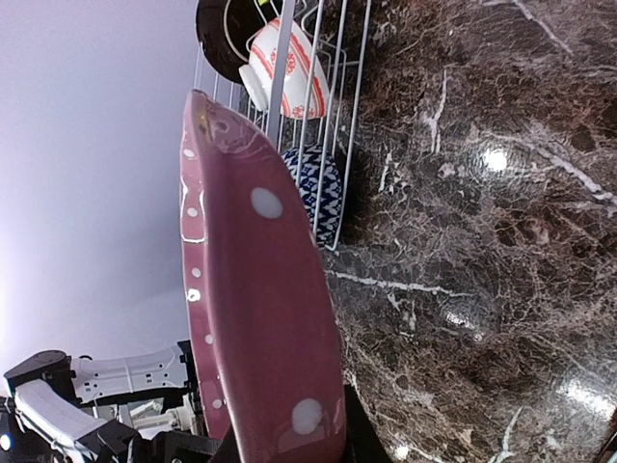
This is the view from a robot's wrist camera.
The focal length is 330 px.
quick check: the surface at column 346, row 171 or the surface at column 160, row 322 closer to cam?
the surface at column 346, row 171
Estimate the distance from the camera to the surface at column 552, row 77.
15 cm
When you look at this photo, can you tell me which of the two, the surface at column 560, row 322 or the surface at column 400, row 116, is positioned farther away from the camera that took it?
the surface at column 400, row 116
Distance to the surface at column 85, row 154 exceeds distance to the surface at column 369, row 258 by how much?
22 cm
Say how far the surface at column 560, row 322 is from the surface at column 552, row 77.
16 cm
